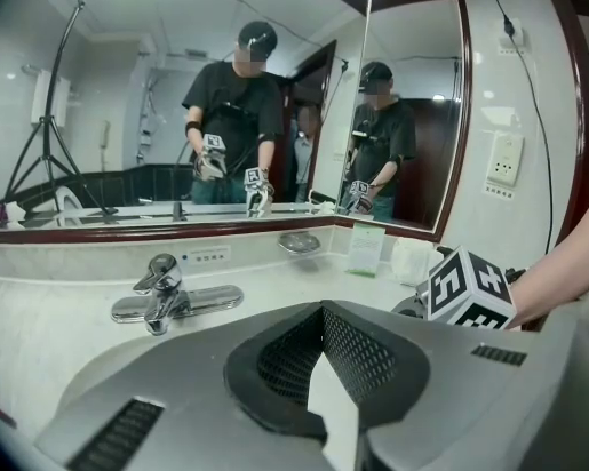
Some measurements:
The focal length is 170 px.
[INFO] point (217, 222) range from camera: 15.1 inches
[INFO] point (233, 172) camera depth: 36.4 inches
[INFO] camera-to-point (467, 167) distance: 13.9 inches
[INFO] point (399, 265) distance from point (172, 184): 101.5 inches
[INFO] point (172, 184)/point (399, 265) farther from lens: point (172, 184)
